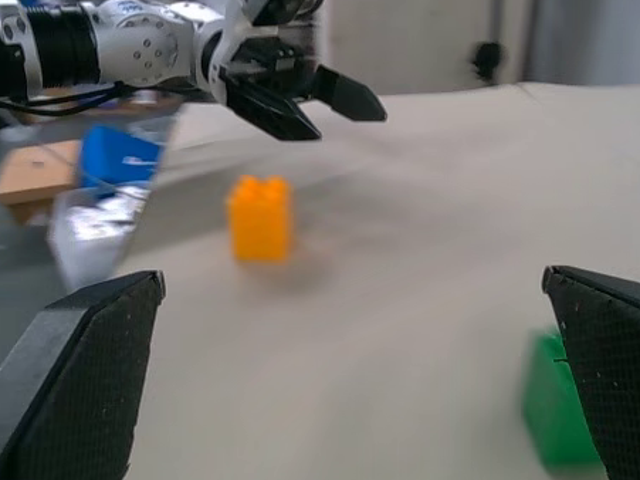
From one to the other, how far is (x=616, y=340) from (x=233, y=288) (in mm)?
245

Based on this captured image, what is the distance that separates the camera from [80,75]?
0.399m

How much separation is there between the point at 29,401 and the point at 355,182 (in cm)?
37.2

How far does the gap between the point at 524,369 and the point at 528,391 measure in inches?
1.10

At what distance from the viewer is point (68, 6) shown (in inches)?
15.53

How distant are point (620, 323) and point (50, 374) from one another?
7.5 centimetres

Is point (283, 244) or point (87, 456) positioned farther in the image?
point (283, 244)

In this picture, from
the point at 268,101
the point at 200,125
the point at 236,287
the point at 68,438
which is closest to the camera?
the point at 68,438

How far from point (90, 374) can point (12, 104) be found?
382 mm

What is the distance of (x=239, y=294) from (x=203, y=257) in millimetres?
47

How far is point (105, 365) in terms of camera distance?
0.076 meters

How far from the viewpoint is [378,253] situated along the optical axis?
334 mm

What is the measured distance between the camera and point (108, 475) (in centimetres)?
7.5

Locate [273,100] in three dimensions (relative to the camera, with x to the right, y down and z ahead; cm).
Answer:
(-3.3, -9.8, 39.4)

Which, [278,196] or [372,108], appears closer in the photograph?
[278,196]

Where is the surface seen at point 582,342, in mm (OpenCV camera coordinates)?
(43, 17, 90)

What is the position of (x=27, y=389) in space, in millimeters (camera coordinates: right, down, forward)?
(-32, 17, 62)

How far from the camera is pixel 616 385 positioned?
0.260ft

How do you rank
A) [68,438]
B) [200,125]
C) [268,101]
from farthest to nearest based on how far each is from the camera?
[200,125]
[268,101]
[68,438]

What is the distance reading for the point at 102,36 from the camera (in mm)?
397

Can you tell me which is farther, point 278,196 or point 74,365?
point 278,196

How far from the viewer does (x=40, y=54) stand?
37.7cm

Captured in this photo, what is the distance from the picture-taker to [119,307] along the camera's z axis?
8.3cm
